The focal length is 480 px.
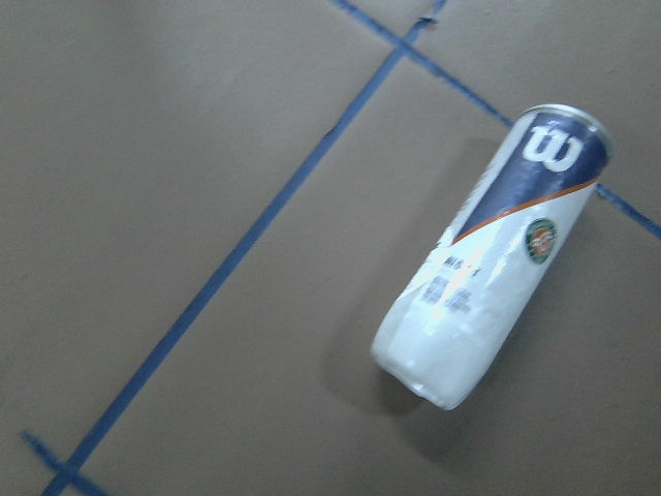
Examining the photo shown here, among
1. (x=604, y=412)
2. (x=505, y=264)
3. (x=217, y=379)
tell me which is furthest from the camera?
(x=604, y=412)

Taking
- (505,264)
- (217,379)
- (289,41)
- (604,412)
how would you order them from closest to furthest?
1. (505,264)
2. (217,379)
3. (604,412)
4. (289,41)

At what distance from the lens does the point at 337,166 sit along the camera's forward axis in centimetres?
38.5

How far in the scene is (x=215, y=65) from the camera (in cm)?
39.1

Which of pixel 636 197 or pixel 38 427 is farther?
pixel 636 197

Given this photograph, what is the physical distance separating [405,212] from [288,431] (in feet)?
0.612

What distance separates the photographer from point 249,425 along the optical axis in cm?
33.6

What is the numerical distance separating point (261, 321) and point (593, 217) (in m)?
0.285

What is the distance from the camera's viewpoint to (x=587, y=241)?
0.395 metres

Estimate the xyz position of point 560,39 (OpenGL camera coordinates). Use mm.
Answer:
(209, 192, -436)

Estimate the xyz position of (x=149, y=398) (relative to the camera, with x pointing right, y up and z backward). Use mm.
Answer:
(-125, -102, -332)

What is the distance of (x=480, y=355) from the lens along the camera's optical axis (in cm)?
30.7

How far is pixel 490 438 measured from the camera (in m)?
0.352

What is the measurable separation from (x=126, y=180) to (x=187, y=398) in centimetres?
16.7

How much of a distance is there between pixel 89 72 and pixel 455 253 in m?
0.313

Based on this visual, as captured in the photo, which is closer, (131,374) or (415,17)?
(131,374)

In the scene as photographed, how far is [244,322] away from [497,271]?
0.590 ft

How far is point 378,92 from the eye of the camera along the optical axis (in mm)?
403

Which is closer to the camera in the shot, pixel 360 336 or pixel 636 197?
pixel 360 336

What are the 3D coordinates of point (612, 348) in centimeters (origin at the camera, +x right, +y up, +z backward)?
(22.2, -7.7, -37.8)

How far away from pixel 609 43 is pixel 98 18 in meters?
0.449

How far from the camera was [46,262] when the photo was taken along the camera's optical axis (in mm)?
343

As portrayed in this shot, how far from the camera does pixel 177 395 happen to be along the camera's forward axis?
0.334 m
